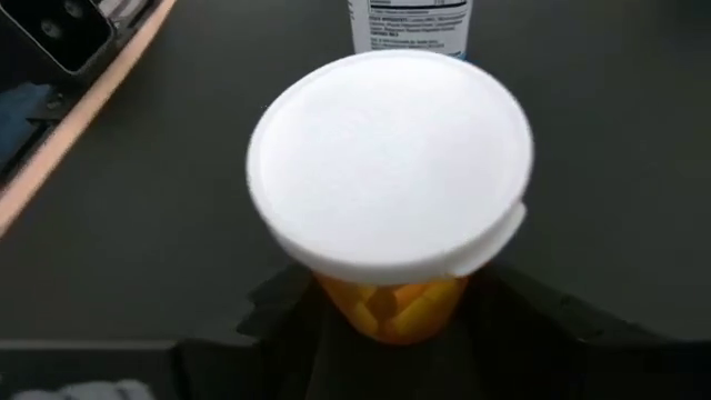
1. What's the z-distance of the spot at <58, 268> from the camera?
13 cm
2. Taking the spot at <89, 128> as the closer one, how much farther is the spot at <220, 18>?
4 cm
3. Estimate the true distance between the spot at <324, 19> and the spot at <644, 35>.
16 cm
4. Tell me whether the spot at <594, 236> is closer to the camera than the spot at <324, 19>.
Yes
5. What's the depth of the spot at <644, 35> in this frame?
17 cm
